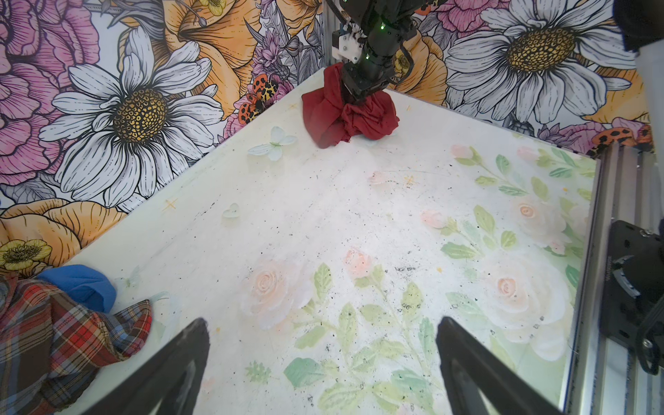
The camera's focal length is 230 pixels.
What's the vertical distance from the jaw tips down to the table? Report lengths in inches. 10.4 inches
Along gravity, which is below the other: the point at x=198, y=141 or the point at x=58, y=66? The point at x=198, y=141
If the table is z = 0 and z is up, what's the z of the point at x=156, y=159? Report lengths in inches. 1.7 inches
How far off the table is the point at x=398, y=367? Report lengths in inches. 0.0 inches
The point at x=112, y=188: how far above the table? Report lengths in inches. 1.8 inches
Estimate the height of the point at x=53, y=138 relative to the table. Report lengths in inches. 6.3 inches
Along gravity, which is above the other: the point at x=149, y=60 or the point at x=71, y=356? The point at x=149, y=60
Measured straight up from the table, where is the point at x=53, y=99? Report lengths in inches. 7.9 inches
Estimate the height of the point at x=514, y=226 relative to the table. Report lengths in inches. 0.0 inches
